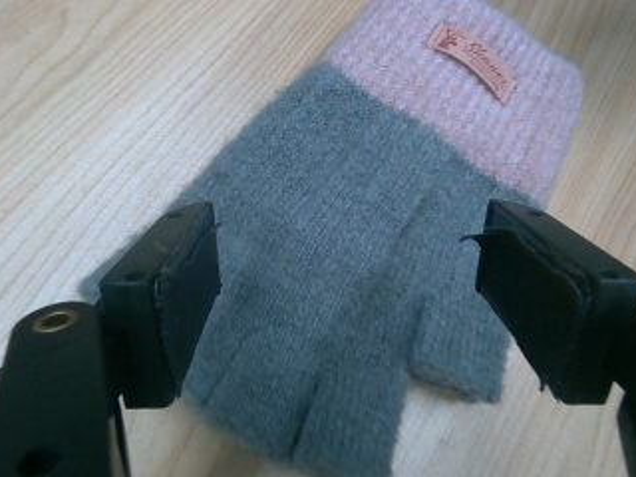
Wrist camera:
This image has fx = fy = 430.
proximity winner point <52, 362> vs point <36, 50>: point <52, 362>
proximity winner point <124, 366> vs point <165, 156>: point <124, 366>
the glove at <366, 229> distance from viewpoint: 5.3 inches
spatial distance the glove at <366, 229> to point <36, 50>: 5.3 inches
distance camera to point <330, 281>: 5.2 inches
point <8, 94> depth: 5.8 inches
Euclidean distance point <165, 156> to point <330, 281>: 2.8 inches
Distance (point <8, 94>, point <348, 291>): 5.3 inches
